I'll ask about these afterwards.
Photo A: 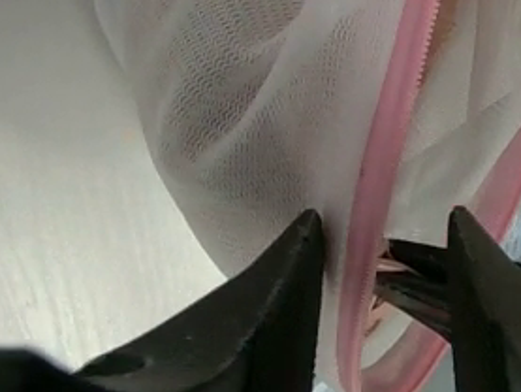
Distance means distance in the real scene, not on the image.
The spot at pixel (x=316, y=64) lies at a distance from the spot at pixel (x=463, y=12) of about 10.2 cm.
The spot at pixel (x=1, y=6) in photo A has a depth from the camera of 18.4 cm.
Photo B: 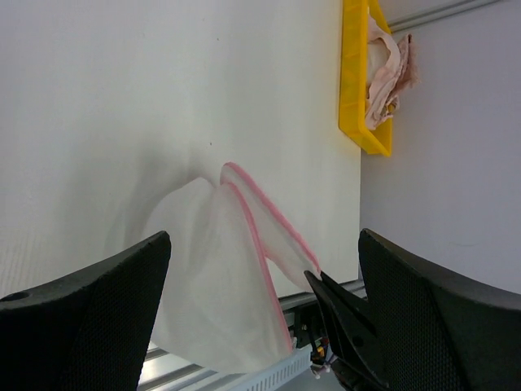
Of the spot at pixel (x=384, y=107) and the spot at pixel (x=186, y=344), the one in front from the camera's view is the spot at pixel (x=186, y=344).
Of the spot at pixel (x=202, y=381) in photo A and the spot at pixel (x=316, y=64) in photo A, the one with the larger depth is the spot at pixel (x=316, y=64) in photo A.
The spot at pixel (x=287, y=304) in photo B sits 53.5 cm from the camera.
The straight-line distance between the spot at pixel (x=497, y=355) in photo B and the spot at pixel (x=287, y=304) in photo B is 49.8 cm.
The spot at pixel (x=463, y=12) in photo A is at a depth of 22.1 cm.
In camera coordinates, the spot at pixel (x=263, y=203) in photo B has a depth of 28.7 cm.
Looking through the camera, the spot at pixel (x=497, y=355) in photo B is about 6.0 cm away.
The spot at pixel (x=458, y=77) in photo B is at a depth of 81.6 cm.
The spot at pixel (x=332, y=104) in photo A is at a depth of 13.9 cm.
